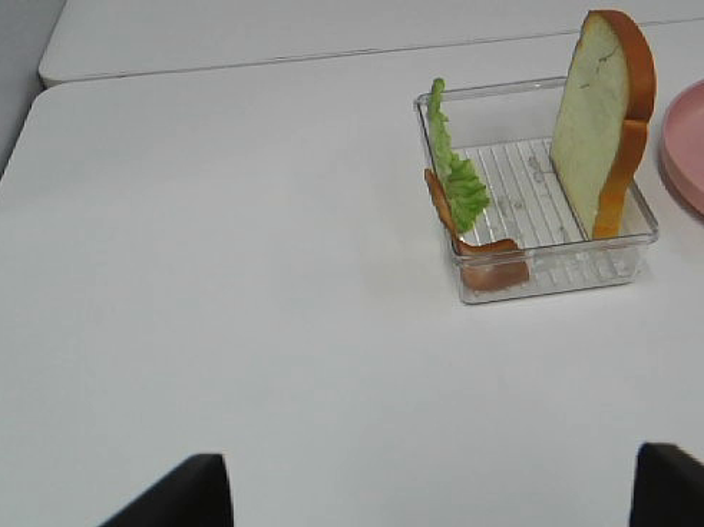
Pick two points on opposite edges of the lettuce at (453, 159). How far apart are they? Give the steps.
Real size ≈ 9.5 cm
Edges: (430, 94), (474, 218)
Apparent size = √((474 − 430)² + (218 − 94)²) = 132 px
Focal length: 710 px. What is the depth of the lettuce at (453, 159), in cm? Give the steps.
Depth = focal length × real size ÷ apparent size = 710 × 9.5 ÷ 132 = 51.1 cm
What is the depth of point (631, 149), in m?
0.446
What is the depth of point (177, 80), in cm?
66.9
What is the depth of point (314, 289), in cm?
48.9
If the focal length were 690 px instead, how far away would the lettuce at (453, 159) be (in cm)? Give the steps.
Depth = focal length × real size ÷ apparent size = 690 × 9.5 ÷ 132 = 49.7 cm
